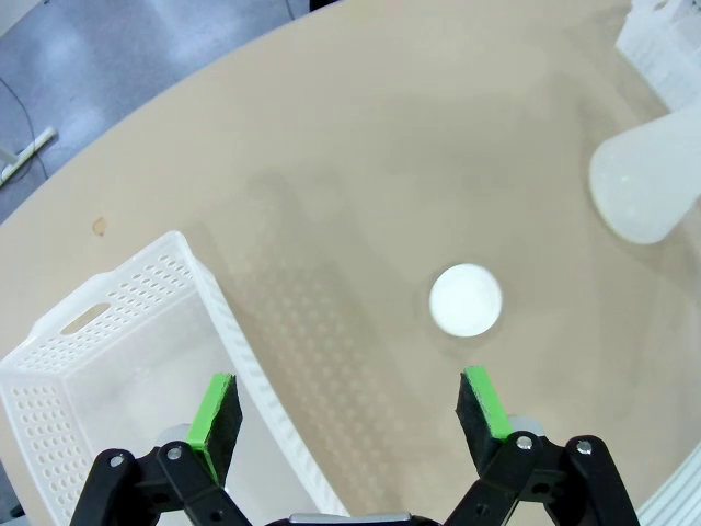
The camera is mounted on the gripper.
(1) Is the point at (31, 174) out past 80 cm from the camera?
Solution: yes
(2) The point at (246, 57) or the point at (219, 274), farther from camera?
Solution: the point at (246, 57)
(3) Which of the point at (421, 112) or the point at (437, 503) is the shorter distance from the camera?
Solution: the point at (437, 503)
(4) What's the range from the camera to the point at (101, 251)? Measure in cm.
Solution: 30.9 cm
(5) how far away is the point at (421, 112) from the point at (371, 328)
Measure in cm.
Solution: 19.1 cm
